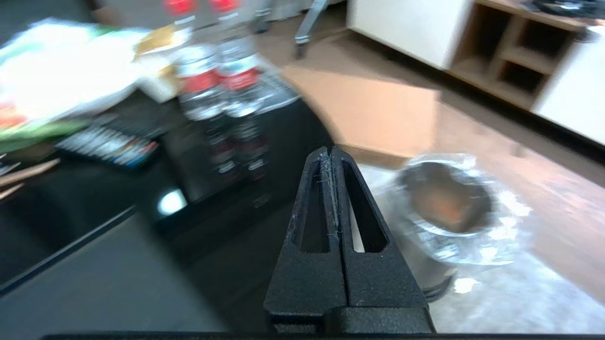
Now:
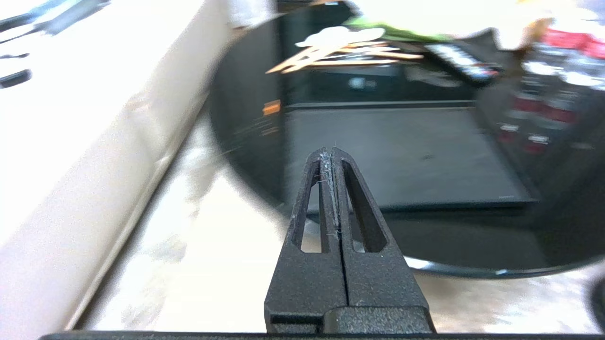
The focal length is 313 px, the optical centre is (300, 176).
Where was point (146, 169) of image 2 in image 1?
hidden
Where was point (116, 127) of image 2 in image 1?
hidden
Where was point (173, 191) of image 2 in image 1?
hidden
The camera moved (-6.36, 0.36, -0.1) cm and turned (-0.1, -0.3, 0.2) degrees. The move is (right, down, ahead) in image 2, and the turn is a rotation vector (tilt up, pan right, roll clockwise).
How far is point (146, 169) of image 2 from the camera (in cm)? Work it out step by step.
In image 1: hidden, so can't triangulate
Estimated depth ≈ 87.5 cm
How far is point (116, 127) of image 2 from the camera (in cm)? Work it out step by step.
In image 1: hidden, so can't triangulate
Estimated depth ≈ 72.9 cm
